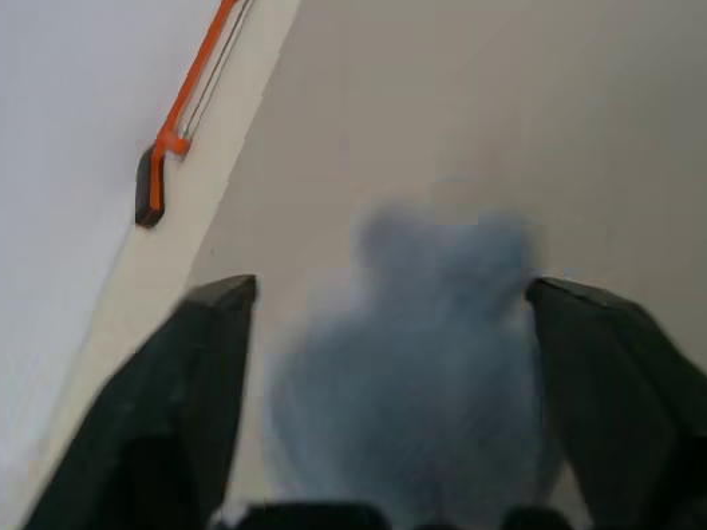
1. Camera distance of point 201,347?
Point 201,347 appears at a camera distance of 7.0 cm.
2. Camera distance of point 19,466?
Point 19,466 appears at a camera distance of 55.6 cm.
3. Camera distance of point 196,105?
Point 196,105 appears at a camera distance of 52.1 cm.
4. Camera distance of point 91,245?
Point 91,245 appears at a camera distance of 55.6 cm.
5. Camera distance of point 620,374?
Point 620,374 appears at a camera distance of 7.2 cm.
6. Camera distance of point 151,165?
Point 151,165 appears at a camera distance of 50.0 cm.
